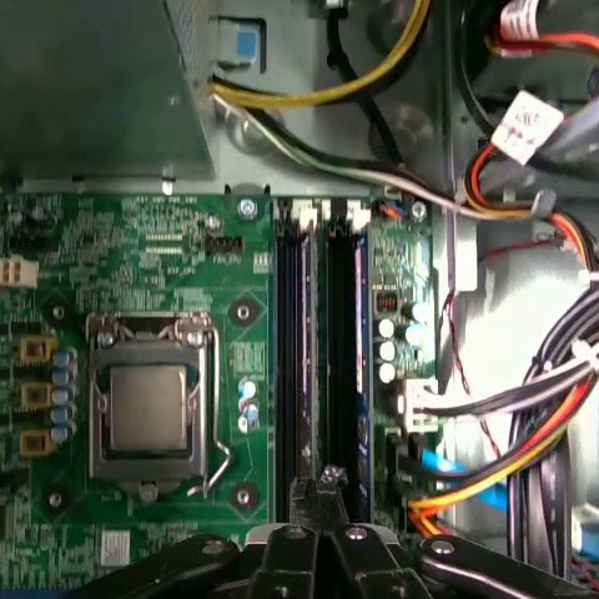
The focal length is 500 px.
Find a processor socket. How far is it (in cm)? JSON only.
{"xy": [151, 404], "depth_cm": 19.5}
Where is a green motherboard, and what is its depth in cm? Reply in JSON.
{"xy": [39, 276], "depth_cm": 20.1}
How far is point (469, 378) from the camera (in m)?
0.22
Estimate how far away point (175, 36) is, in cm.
11.1
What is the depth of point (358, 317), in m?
0.19
